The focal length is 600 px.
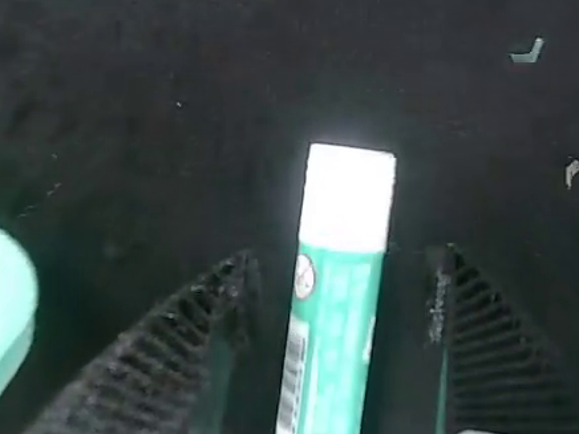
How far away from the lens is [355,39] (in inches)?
5.65

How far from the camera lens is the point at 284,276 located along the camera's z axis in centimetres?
15.1

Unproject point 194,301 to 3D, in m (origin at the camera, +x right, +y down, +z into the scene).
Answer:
(-0.018, 0.016, 0.117)

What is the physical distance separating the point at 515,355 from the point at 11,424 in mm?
125

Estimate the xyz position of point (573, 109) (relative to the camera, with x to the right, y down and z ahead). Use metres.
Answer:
(0.068, -0.026, 0.143)

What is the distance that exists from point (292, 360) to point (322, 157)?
0.047 metres

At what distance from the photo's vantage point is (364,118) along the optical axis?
0.145 meters

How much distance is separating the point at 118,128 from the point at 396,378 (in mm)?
92

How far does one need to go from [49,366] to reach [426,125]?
0.111 m

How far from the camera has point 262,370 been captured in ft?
0.502

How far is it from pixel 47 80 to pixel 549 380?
0.127 metres

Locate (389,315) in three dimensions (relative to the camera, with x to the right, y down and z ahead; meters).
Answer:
(0.025, 0.024, 0.150)

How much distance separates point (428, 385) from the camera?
15.2 cm

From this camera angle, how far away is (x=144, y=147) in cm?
14.8

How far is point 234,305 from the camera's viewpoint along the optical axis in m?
0.119

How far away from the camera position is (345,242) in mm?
134

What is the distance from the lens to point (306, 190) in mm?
139

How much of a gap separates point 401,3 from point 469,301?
0.074 metres
